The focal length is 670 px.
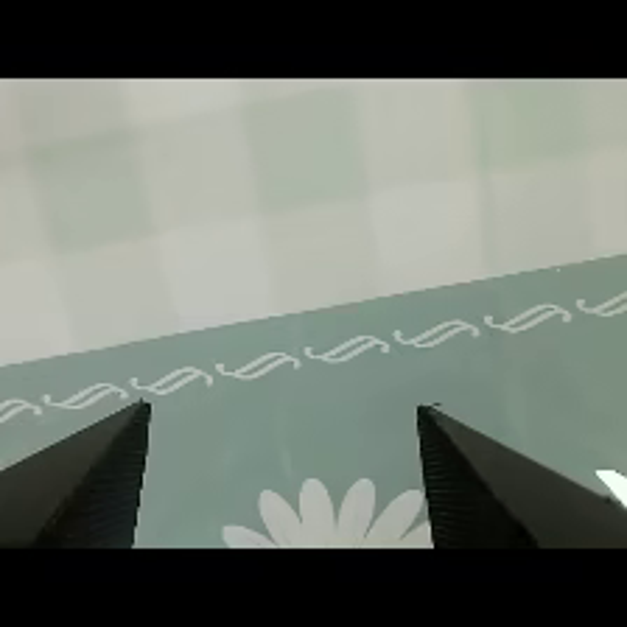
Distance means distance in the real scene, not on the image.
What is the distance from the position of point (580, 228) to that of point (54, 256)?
20.1cm

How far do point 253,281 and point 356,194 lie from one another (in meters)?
0.05

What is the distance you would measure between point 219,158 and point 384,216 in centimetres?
6.5

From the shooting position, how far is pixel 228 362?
272mm

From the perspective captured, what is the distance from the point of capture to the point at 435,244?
257mm

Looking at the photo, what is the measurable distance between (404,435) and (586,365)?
7.8 cm

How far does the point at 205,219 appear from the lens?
25.5 cm

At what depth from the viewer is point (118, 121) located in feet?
0.80

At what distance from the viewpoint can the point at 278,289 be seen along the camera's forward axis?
0.862 ft

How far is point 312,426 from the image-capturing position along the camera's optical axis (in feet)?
0.92

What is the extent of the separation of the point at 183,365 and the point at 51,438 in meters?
0.07

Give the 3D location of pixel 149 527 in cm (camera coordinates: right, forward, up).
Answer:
(-6.2, 29.2, -8.8)

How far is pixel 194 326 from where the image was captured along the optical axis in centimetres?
26.8

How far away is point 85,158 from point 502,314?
0.17 m

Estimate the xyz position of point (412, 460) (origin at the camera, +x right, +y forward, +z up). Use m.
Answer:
(0.051, 0.283, -0.057)

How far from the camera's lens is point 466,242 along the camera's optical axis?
0.842 feet

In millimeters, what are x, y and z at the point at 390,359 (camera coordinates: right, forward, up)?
(39, 271, -14)

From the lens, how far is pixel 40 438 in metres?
0.28
